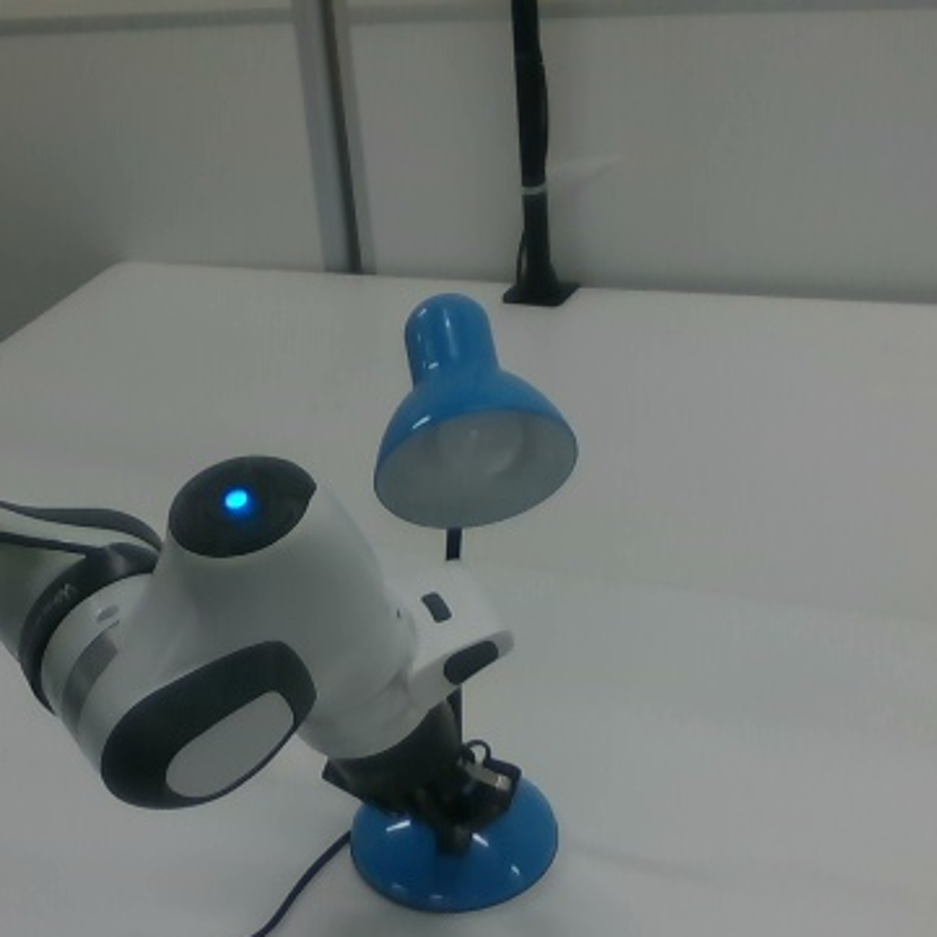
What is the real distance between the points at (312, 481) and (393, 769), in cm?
19.7
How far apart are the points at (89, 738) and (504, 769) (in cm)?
27.5
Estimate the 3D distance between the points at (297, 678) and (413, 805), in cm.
21.9
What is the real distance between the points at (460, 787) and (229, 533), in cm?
26.3
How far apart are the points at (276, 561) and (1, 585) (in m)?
0.157
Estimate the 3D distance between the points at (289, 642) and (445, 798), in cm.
22.0
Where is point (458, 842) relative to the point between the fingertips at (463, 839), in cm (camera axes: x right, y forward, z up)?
-0.5, -2.3, 0.2
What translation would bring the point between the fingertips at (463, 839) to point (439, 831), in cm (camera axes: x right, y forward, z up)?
-1.7, -2.6, 0.9
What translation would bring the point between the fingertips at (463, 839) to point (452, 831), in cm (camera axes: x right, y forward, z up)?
-0.9, -3.1, 0.9
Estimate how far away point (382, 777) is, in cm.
87.7
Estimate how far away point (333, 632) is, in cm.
76.6
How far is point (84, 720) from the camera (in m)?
0.760
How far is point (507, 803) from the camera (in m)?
0.911
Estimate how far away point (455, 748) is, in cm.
89.8
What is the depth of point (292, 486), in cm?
74.1
